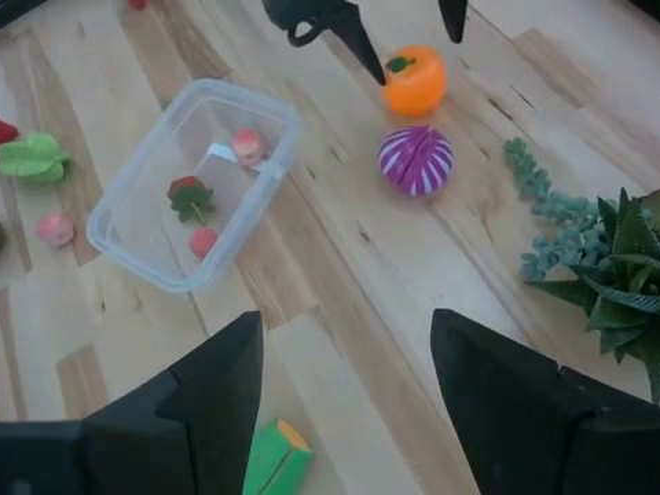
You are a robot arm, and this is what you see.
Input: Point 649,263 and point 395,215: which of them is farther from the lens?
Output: point 395,215
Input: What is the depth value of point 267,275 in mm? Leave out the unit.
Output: 361
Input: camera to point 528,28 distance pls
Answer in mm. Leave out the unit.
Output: 405
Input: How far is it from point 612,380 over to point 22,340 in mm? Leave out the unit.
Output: 460
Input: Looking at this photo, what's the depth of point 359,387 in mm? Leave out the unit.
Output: 316
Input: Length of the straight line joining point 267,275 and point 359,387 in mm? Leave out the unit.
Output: 113
